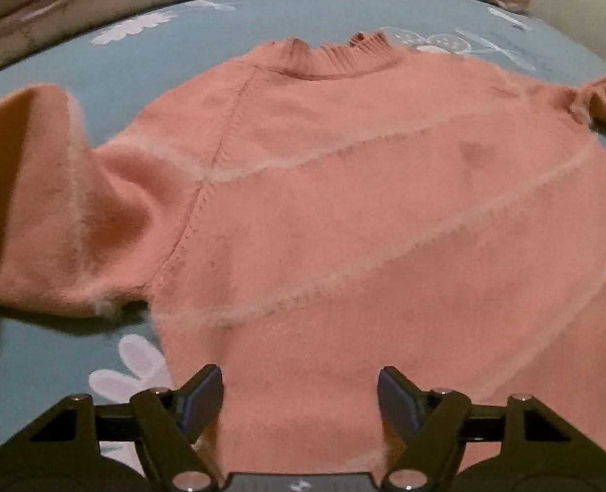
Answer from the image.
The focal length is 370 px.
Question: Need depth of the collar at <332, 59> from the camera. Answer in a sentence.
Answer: Along the camera's viewing axis, the collar at <332, 59> is 13.2 in out.

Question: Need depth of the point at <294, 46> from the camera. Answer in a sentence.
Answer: Along the camera's viewing axis, the point at <294, 46> is 12.6 in out.

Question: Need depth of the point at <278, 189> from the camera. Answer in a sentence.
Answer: Along the camera's viewing axis, the point at <278, 189> is 9.2 in out.

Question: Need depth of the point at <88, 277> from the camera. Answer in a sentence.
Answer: Along the camera's viewing axis, the point at <88, 277> is 7.1 in out.

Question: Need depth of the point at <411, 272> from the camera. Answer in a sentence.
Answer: Along the camera's viewing axis, the point at <411, 272> is 7.9 in out.

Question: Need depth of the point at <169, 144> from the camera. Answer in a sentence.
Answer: Along the camera's viewing axis, the point at <169, 144> is 10.0 in out.

